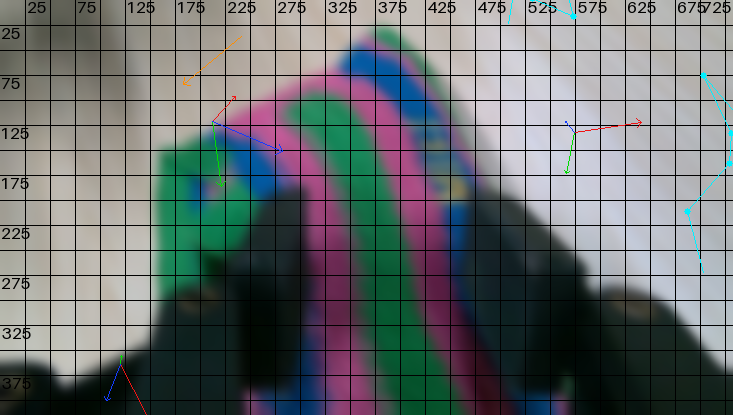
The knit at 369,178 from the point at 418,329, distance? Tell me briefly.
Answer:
~2.3 inches
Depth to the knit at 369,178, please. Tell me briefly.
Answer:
I'd estimate 6.4 inches.
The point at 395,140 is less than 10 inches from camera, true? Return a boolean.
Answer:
true
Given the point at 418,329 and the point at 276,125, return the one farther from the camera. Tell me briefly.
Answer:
The point at 276,125.
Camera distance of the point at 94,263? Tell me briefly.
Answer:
The point at 94,263 sits about 8.2 inches away.
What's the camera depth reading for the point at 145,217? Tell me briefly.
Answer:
I'd estimate 8.3 inches.
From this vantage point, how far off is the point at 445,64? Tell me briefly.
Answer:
The point at 445,64 sits about 7.8 inches away.
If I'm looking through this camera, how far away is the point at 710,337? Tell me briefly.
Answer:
Estimated at 5.5 inches.
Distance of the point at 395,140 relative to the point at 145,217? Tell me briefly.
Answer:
That's roughly 4.9 inches.
